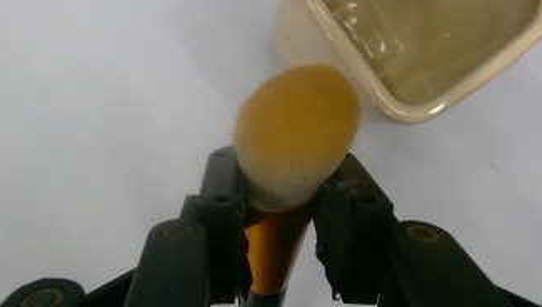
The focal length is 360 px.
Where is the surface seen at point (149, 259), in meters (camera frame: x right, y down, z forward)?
(-0.022, 0.019, 0.063)

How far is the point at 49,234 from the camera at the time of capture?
23.7 centimetres

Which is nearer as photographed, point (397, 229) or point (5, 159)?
point (397, 229)

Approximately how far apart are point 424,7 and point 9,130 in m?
0.27

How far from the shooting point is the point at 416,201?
0.26 m

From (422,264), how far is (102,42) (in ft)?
0.76

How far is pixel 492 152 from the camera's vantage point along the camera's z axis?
26.2 cm

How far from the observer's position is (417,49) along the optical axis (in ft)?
0.79

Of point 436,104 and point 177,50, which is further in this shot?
point 177,50

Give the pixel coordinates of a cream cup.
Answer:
[431,35]

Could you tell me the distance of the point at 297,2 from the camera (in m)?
0.14

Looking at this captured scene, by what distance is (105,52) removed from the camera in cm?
23.0

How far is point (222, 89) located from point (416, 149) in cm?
13.8

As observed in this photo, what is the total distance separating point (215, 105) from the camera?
240mm

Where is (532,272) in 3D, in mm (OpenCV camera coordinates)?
(189, 86, 274)

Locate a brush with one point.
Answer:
(294, 137)

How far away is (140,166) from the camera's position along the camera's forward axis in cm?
23.9

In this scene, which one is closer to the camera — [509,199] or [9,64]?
[9,64]

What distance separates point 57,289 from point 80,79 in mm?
207
